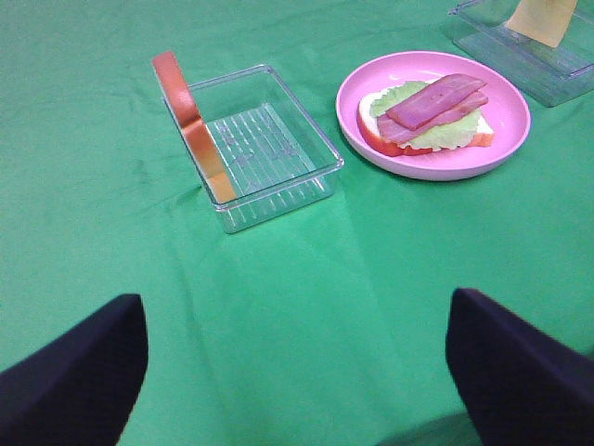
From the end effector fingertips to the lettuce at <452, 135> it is 42.1 cm.
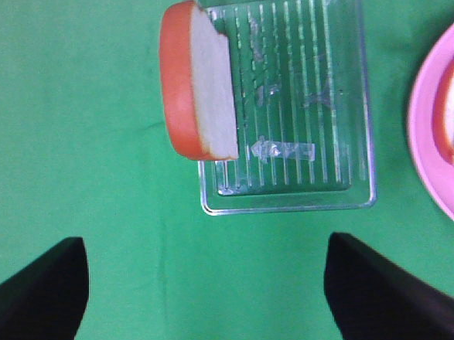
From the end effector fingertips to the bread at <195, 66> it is 13.1 cm.
